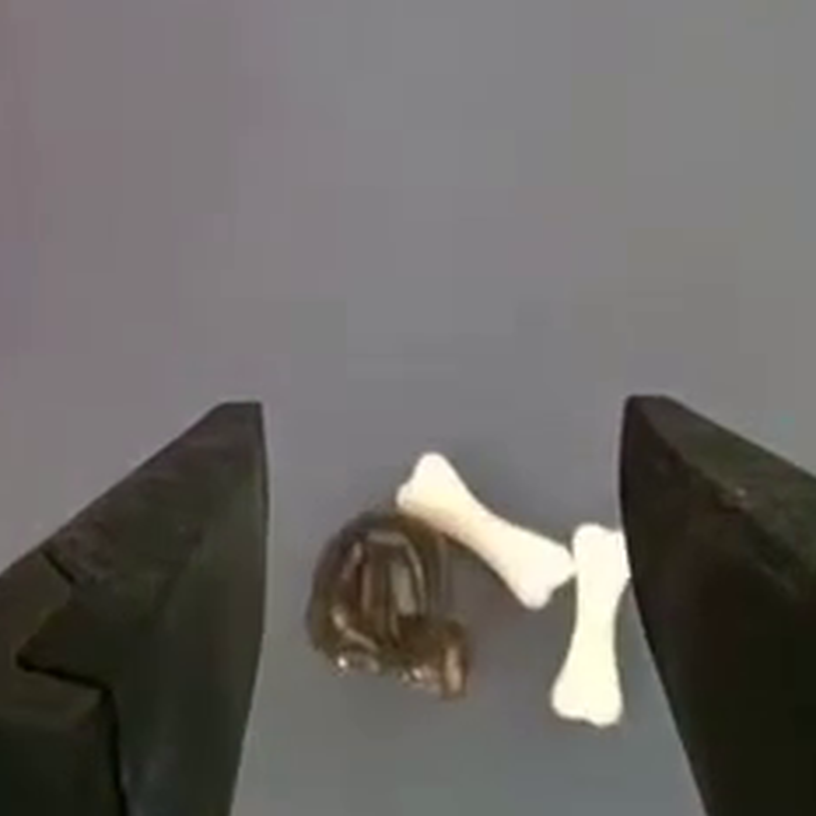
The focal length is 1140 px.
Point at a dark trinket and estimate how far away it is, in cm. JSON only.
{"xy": [390, 600], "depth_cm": 14.6}
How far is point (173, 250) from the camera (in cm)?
17.3
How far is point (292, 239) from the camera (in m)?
0.171
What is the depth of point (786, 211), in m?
0.163
